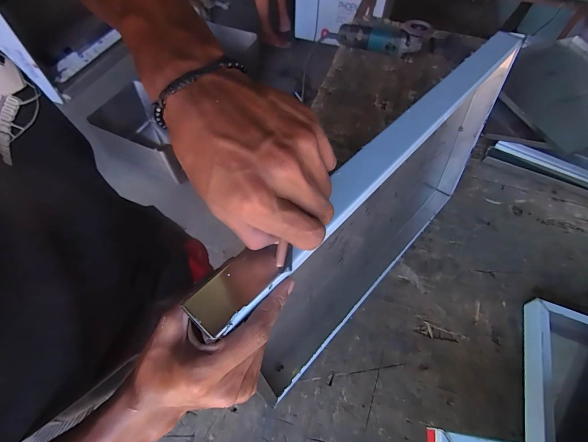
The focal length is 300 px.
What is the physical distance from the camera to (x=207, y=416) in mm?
449

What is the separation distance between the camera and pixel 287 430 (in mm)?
448

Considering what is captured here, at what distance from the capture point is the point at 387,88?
0.89 m

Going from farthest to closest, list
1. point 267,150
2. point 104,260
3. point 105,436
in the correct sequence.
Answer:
point 104,260, point 105,436, point 267,150

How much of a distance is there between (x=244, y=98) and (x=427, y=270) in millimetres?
536

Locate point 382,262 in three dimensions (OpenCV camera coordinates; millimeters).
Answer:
(171, 81, 576)

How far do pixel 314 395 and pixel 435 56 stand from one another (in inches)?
42.70

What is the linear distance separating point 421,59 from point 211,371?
1.15 meters

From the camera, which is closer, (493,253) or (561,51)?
(493,253)

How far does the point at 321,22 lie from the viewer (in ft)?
8.02

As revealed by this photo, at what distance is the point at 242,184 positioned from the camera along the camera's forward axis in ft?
0.54

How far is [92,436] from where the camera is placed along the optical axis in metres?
0.23

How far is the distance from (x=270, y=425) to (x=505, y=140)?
795mm

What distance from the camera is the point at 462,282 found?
1.924 feet

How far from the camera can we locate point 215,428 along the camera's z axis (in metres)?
0.44

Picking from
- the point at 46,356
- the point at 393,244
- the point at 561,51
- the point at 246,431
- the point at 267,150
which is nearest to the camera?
the point at 267,150

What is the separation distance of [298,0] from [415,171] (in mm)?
2489

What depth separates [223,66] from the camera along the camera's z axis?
0.19 metres

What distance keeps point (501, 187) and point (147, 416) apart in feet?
2.68

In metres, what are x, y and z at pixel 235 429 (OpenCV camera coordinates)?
(-0.087, 0.309, 0.444)

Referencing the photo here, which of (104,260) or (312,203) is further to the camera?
(104,260)

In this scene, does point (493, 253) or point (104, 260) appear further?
point (493, 253)

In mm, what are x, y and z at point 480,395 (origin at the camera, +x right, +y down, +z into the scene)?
(301, 281, 482)
